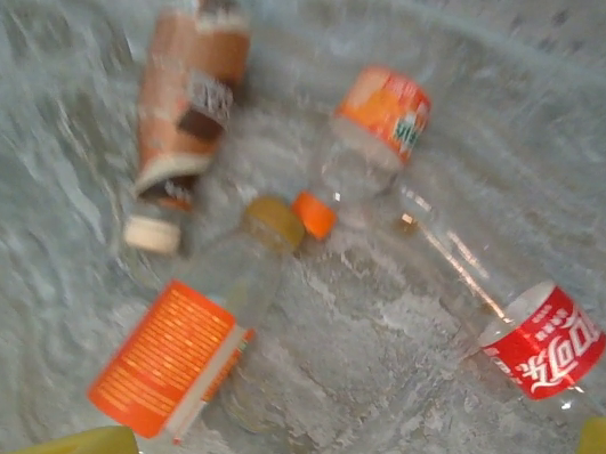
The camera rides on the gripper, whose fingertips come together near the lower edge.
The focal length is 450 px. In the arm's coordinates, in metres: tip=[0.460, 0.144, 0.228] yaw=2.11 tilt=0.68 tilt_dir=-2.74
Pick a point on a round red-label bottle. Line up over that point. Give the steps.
Round red-label bottle: pixel (546, 342)
Where the gripper would land: (324, 401)
Offset right in the picture: about 0.124 m
Offset up in the picture: about 0.032 m
Picture right, in the arm's axes = (cos(yaw), sin(yaw)) = (cos(2.11), sin(2.11)) = (-0.513, 0.858)
Picture up, in the arm's axes = (-sin(yaw), cos(yaw)) = (-0.858, -0.513)
Move = offset right * picture right + offset up * picture up = 0.124 * (-0.513, 0.858) + 0.032 * (-0.858, -0.513) = (-0.091, 0.090) m
New position = tip + move = (0.460, 0.144) + (-0.091, 0.090) = (0.369, 0.234) m
Length of the move = sqrt((-0.091)^2 + 0.090^2) = 0.128 m
Already lined up (within 0.02 m)? 0.128 >= 0.02, so no
